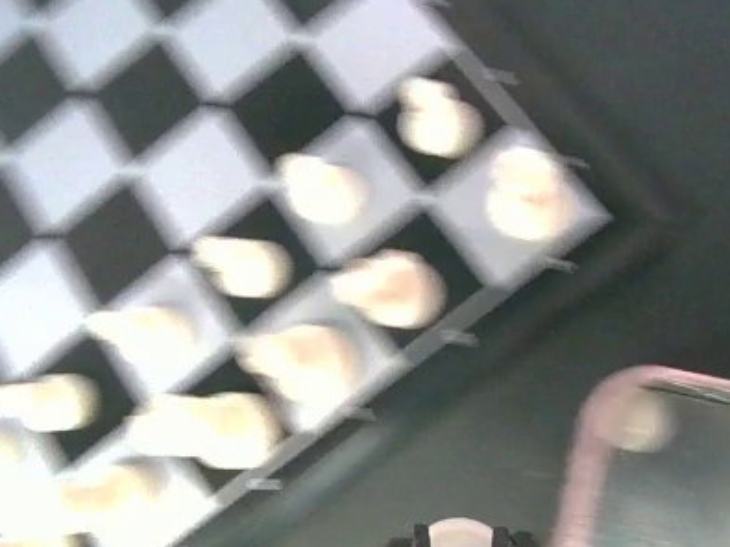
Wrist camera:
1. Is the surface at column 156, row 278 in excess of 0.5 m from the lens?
No.
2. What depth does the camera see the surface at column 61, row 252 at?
0.222 m.
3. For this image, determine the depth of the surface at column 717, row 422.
0.175 m.
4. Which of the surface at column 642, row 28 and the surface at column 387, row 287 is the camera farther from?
The surface at column 642, row 28.
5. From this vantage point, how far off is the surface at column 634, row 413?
0.182 m.
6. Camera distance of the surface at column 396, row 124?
0.202 m.
